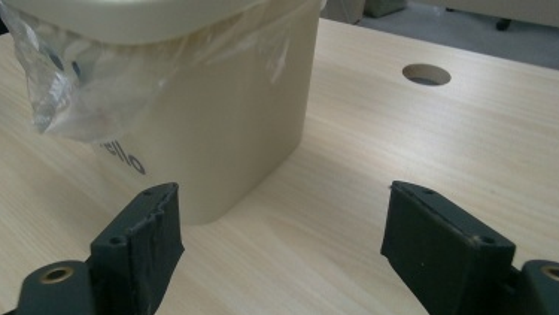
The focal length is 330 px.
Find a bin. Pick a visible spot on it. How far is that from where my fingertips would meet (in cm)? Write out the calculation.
Where the fingertips would meet: pixel (278, 198), depth: about 11.2 cm
Bin: pixel (169, 79), depth: about 13.8 cm
Ahead = object depth - fingertip depth = 13.8 - 11.2 = 2.6 cm
Right of the fingertips: about -4.4 cm
Down from the fingertips: about -4.9 cm
Distance = sqrt(ahead^2 + right^2 + down^2) = sqrt(2.6^2 + (-4.4)^2 + (-4.9)^2) = 7.1 cm
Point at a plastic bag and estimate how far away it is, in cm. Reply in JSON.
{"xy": [99, 81], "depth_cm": 15.0}
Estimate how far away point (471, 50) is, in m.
1.708
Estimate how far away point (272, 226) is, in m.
0.222
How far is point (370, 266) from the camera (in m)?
0.198
